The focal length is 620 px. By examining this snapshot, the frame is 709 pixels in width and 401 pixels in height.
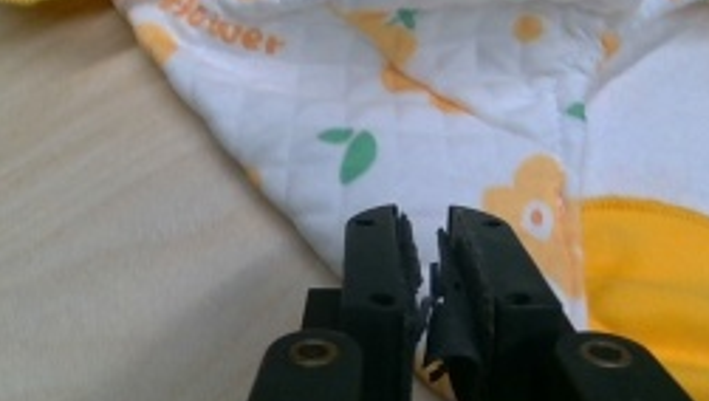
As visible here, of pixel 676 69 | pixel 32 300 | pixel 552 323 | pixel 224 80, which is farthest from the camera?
pixel 676 69

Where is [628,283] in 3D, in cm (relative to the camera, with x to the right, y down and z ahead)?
(6.2, 1.9, 13.6)

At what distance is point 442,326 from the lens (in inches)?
3.19

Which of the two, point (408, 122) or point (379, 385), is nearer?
point (379, 385)

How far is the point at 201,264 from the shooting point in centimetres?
13.3

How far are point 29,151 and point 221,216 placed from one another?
0.045m

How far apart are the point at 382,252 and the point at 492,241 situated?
0.66 inches

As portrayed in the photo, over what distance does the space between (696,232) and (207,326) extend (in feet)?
0.380

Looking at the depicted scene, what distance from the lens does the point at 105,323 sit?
0.413 feet

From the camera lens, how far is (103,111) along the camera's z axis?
145 millimetres

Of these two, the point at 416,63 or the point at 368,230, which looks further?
the point at 416,63

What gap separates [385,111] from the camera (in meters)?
0.141

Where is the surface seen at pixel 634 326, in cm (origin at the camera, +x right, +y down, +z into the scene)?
(6.1, 2.8, 13.2)

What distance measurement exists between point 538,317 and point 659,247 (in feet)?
0.279

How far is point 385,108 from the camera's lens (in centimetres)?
14.2

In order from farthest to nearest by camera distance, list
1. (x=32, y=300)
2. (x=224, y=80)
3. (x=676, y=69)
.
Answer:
(x=676, y=69) > (x=224, y=80) > (x=32, y=300)

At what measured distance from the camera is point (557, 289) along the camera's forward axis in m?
0.118

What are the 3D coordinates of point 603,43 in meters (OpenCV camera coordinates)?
(0.065, -0.041, 0.161)

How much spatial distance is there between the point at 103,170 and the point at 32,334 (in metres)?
0.038

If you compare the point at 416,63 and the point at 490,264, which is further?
the point at 416,63

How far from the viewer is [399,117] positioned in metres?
0.141

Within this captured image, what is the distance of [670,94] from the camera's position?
16.5 cm

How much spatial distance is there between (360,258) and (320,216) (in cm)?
4.0
